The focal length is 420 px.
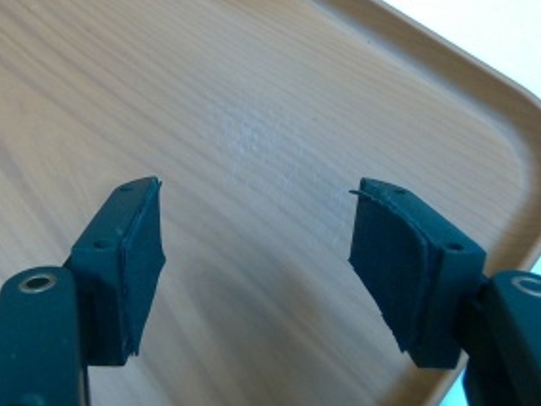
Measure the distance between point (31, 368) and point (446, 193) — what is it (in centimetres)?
13.4

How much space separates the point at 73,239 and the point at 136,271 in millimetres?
66

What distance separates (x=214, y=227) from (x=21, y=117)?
0.277 feet

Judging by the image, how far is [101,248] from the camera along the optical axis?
0.069 metres

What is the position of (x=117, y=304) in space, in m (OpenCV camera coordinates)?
(-0.027, 0.018, 0.069)

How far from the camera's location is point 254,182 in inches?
5.61

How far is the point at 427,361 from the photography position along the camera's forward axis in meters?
0.083

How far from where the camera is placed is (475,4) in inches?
7.15

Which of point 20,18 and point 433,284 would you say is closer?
point 433,284

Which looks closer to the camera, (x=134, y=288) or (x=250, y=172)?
(x=134, y=288)

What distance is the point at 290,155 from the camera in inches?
5.80

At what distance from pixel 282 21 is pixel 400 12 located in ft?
0.164

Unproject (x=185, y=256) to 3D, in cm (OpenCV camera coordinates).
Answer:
(-2.7, 1.7, 13.1)

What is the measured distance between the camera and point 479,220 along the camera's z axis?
0.143 metres

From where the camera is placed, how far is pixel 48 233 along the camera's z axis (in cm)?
13.0

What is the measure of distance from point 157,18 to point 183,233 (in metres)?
0.094

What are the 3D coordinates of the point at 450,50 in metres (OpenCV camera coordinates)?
(0.064, -0.055, 0.156)

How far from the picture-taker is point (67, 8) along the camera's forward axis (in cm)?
16.4

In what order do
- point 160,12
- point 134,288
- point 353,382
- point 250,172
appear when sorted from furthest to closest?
point 160,12, point 250,172, point 353,382, point 134,288

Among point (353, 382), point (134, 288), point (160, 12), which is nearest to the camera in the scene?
point (134, 288)

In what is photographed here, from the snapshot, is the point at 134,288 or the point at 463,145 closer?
the point at 134,288

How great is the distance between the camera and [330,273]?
0.133 m

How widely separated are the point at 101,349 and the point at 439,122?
5.35 inches
